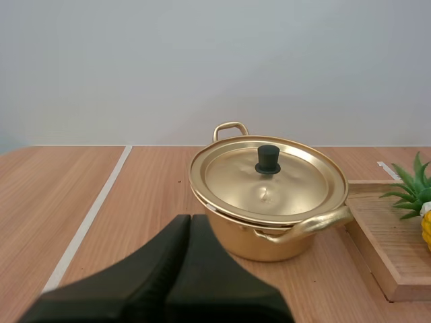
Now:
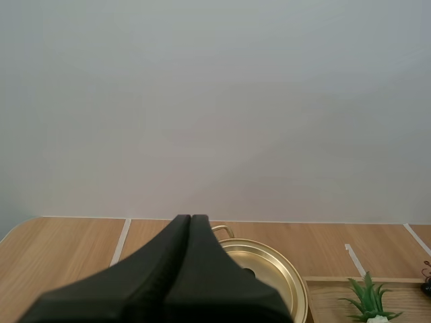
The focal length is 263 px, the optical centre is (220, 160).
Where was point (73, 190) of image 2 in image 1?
[66, 109]
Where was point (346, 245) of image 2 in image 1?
[379, 162]
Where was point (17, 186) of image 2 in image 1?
[4, 105]
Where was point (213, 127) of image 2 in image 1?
[220, 16]
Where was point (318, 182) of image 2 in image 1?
[342, 89]
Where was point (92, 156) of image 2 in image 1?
[85, 62]
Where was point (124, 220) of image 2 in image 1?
[124, 147]
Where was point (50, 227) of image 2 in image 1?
[42, 153]
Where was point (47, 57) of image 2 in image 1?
out of view
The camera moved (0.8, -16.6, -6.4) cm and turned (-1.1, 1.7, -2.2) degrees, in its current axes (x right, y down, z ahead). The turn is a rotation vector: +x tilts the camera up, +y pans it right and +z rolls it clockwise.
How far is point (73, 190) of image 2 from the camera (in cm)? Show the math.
In image 1: (66, 109)
Lens distortion: small
Without the rotation = (66, 109) rotated by (1.1, -1.7, 2.2) degrees = (57, 97)
Disparity in y = 97 − 190 = -93 px
Pixels from centre = 97 − 160 = -63 px
Depth = (focal length × move down − pixels from centre × move ahead) / disparity = (263 × (-16.6) − (-63) × (-6.4)) / (-93) = (-4365.8 − 403.2) / (-93) = -4769 / (-93) = 51.3 cm
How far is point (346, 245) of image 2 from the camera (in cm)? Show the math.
In image 1: (379, 162)
Lens distortion: small
Without the rotation = (379, 162) rotated by (1.1, -1.7, 2.2) degrees = (368, 163)
Disparity in y = 163 − 245 = -82 px
Pixels from centre = 163 − 160 = 3 px
Depth = (focal length × move down − pixels from centre × move ahead) / disparity = (263 × (-16.6) − 3 × (-6.4)) / (-82) = (-4365.8 − (-19.2)) / (-82) = -4346.6 / (-82) = 53.0 cm
